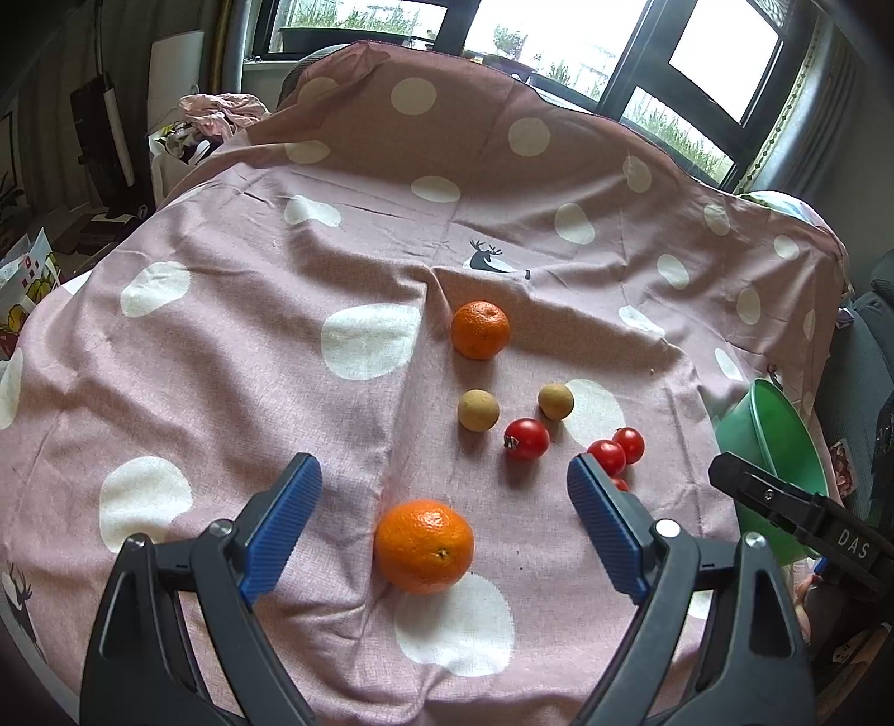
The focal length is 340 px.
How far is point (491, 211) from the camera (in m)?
0.416
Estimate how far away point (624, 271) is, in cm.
42.1
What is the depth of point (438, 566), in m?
0.125
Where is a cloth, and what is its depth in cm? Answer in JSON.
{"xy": [274, 316], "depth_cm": 21.6}
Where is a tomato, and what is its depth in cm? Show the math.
Pixel: (526, 439)
Endpoints: (526, 418), (526, 459)
Size in the image = 459 − 418 = 41 px
Real size ≈ 2.6 cm
Distance from the camera = focal length × real size / size in the image = 340 × 2.6 / 41 = 21.6 cm
